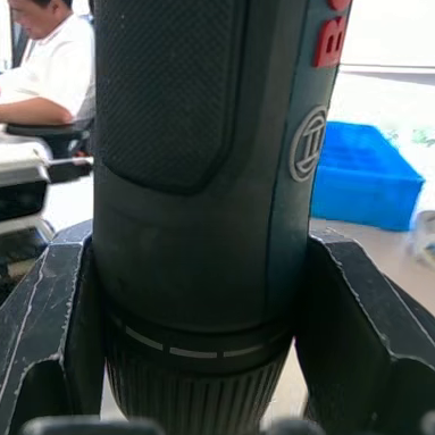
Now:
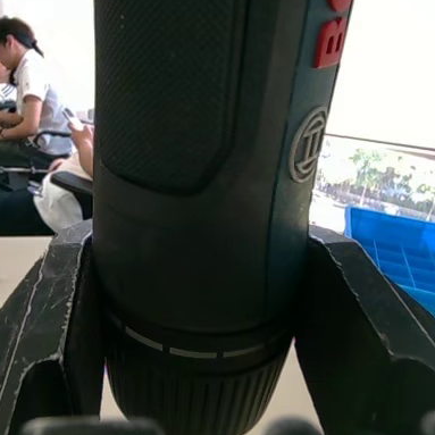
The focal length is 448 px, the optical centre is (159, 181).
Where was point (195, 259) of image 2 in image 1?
on the gripper
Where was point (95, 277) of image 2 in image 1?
on the gripper
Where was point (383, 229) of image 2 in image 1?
hidden
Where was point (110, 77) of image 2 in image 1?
on the gripper
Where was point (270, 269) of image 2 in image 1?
on the gripper
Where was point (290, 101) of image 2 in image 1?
on the gripper
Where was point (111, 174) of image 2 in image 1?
on the gripper
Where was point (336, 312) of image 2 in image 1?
on the gripper
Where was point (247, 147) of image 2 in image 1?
on the gripper
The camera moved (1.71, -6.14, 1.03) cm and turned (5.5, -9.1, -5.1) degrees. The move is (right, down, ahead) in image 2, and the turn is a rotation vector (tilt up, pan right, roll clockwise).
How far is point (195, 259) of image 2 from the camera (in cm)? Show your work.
In image 1: it moves with the camera, so can't triangulate
Depth ≈ 6.5 cm
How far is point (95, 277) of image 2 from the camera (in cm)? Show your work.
In image 1: it moves with the camera, so can't triangulate
Depth ≈ 7.9 cm
